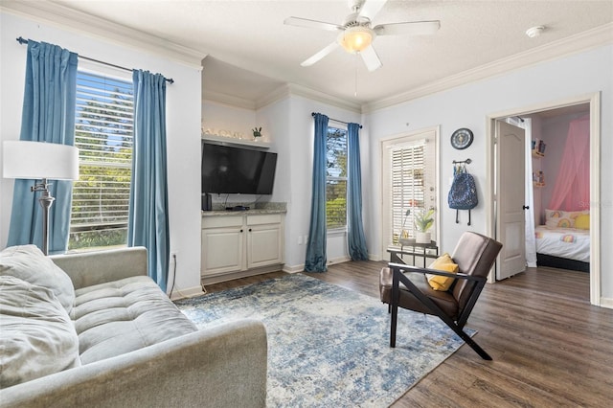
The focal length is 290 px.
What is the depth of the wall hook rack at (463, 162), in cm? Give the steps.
Endpoints: (452, 161), (472, 161)
Actual size: about 26.4 cm
Size in the image = 472 - 452 = 20 px
Depth = focal length * actual size / size in the image = 290 * 26.4 / 20 = 382.8 cm
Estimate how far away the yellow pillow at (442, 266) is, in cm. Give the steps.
Endpoints: (454, 261), (430, 286)
Actual size: about 26.5 cm
Size in the image = sqrt((454 - 430)^2 + (286 - 261)^2) = 35 px
Depth = focal length * actual size / size in the image = 290 * 26.5 / 35 = 219.6 cm
